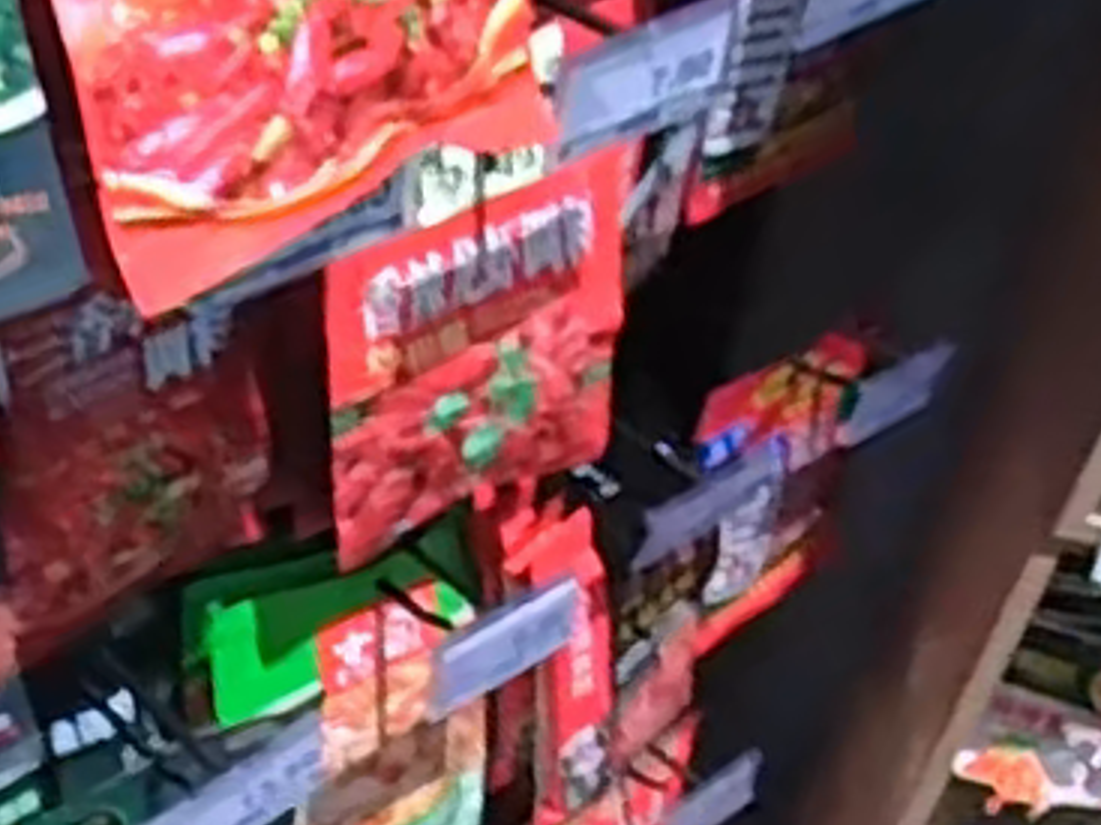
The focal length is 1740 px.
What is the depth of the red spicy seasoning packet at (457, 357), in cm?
80.4
